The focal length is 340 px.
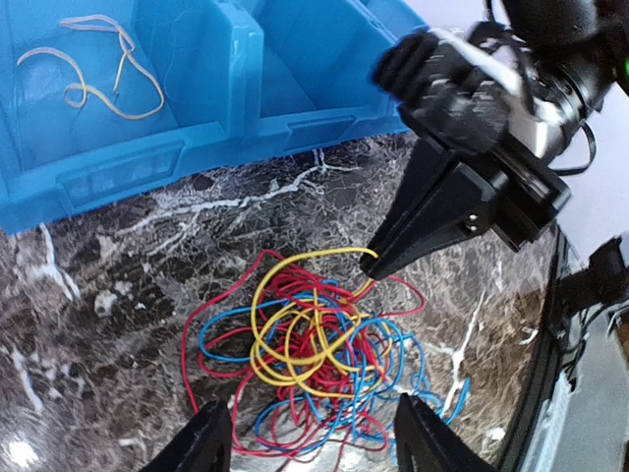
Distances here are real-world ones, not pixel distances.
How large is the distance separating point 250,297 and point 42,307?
0.442 ft

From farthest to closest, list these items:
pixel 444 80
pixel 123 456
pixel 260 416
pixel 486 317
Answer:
1. pixel 486 317
2. pixel 260 416
3. pixel 123 456
4. pixel 444 80

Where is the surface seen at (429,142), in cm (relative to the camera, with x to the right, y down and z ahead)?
(6.1, -4.7, 15.6)

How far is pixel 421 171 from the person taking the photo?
0.159 m

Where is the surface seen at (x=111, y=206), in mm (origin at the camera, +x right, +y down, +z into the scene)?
(-130, -20, 199)

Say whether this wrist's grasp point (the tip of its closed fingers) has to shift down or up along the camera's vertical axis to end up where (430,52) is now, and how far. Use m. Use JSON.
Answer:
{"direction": "up", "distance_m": 0.106}

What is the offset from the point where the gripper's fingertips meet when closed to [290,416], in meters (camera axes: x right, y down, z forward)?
(-0.013, 0.060, 0.102)

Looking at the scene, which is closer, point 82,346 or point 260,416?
point 82,346

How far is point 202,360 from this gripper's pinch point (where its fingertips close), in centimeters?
11.6

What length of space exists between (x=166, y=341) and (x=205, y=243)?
0.234ft

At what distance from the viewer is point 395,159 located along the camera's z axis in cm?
36.5

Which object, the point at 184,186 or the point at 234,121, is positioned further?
the point at 184,186

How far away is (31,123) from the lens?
18.5cm

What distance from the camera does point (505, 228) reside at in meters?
0.163

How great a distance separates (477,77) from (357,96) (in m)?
0.231

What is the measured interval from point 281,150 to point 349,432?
209mm

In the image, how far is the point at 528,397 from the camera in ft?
1.004

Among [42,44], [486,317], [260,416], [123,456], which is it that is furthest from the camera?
[486,317]

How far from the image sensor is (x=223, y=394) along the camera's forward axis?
0.183 meters

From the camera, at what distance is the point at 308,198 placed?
0.280 metres

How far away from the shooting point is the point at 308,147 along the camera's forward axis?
0.888ft

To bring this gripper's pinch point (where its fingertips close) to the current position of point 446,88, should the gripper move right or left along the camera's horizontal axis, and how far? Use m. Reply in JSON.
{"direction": "right", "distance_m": 0.035}

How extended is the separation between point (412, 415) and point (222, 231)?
7.17 inches

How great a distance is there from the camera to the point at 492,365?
29.9 centimetres

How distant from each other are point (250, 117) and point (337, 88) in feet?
0.475

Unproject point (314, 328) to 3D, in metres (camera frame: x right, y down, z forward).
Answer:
(0.005, 0.060, 0.215)

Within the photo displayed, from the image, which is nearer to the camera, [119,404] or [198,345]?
[119,404]
